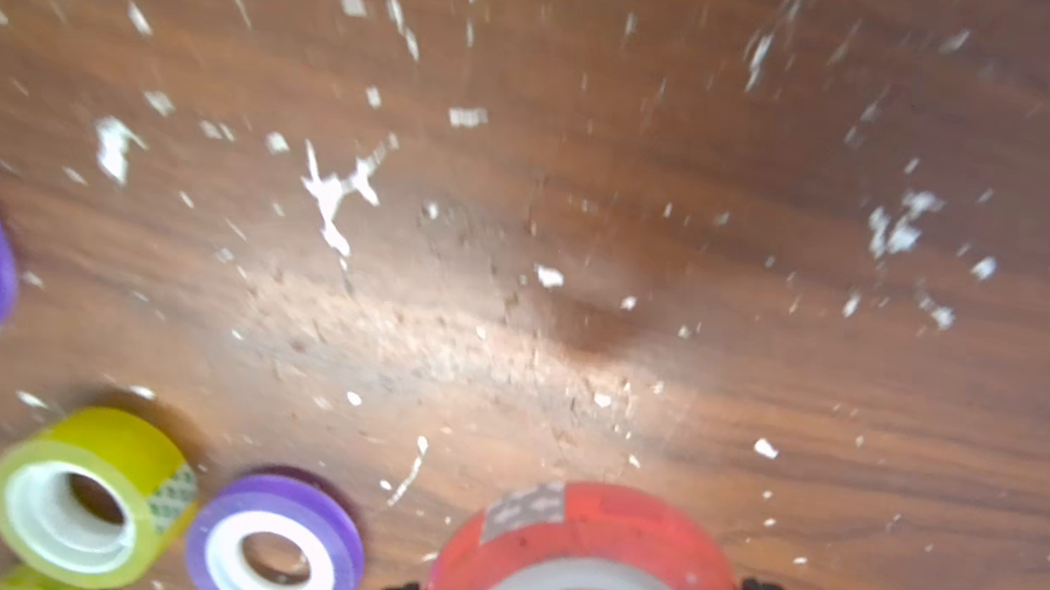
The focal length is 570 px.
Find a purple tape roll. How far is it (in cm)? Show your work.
Location: (279, 504)
Opposite edges: (193, 522), (356, 588)
Apparent span = √((356 - 193)² + (588 - 522)²) = 176 px
Actual span ≈ 5.3 cm
Depth = focal length × actual span / apparent span = 570 × 5.3 / 176 = 17.2 cm
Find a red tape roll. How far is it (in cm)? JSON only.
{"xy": [584, 536], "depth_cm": 8.2}
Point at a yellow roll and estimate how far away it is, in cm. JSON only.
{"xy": [109, 448], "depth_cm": 16.2}
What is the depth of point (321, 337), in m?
0.164
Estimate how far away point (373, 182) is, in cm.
15.2
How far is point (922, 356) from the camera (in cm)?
16.3
